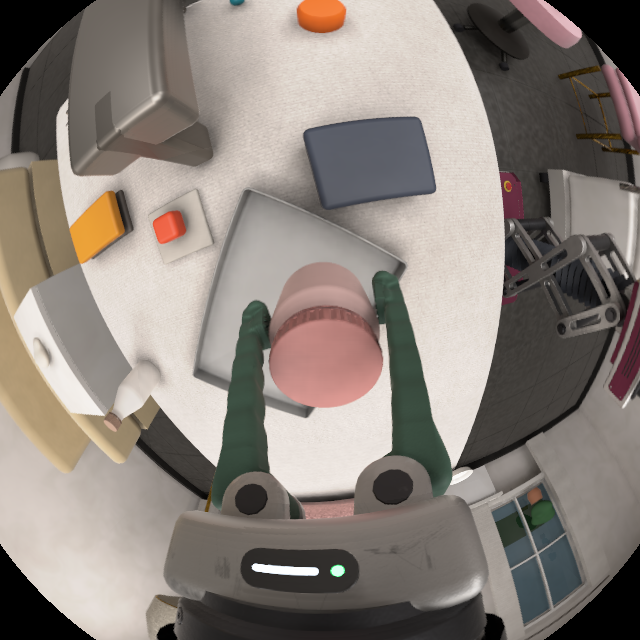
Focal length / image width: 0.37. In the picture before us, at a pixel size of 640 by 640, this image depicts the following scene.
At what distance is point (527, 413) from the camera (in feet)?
5.85

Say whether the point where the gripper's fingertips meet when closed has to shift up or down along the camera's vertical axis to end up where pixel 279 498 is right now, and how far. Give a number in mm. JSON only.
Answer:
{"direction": "down", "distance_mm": 58}

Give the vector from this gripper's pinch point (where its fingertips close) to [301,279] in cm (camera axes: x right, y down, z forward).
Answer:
(-1.2, -1.2, -2.4)

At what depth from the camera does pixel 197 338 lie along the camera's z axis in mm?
384

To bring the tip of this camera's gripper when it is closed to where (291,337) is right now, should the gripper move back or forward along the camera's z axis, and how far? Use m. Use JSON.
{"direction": "back", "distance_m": 0.064}

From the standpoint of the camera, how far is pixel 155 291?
340mm

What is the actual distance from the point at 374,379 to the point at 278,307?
0.07 m

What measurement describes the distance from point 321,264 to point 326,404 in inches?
3.86

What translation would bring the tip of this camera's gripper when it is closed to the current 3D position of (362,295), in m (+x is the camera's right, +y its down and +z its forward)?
(0.025, 0.000, -0.036)

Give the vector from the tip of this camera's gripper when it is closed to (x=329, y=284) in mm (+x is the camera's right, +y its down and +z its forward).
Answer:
(5, -6, -43)

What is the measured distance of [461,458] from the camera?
2.06m

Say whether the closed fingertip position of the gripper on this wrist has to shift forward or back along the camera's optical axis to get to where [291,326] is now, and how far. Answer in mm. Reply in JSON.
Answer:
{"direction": "back", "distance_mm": 63}

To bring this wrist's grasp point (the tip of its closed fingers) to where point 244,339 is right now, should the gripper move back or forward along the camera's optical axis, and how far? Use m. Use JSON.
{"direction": "back", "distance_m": 0.043}

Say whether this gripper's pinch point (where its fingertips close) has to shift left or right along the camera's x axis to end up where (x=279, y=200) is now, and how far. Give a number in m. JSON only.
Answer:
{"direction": "left", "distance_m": 0.050}

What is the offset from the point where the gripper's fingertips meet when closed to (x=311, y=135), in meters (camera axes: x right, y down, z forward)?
(-0.009, -0.181, 0.022)

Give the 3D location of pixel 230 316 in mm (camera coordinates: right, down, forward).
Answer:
(-144, -6, 361)

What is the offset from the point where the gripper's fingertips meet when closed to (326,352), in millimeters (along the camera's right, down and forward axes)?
(3, 30, -60)

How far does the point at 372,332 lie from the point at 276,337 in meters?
0.05

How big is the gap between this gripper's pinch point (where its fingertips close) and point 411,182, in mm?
178

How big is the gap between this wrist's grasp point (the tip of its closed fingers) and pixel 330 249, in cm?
16.6
